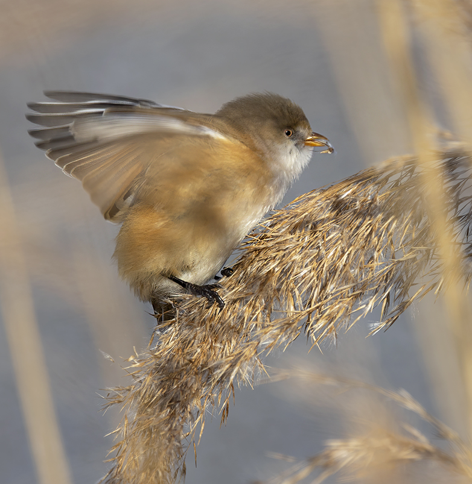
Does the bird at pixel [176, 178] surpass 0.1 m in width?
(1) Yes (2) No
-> (2) No
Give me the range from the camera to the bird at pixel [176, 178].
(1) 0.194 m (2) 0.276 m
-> (1) 0.194 m
